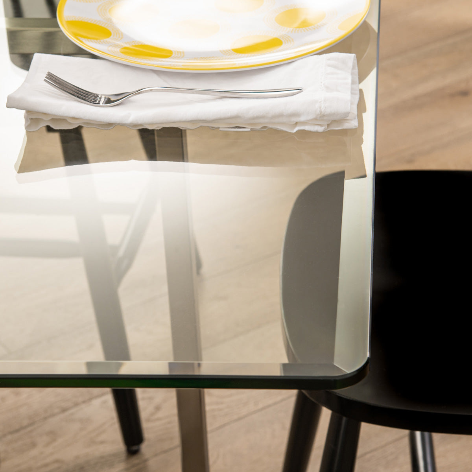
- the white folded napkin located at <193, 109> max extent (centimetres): 27
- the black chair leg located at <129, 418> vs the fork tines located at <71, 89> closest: fork tines
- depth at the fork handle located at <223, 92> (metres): 0.74
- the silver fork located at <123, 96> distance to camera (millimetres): 740
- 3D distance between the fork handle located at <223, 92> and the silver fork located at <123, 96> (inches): 3
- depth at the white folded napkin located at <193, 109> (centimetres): 73
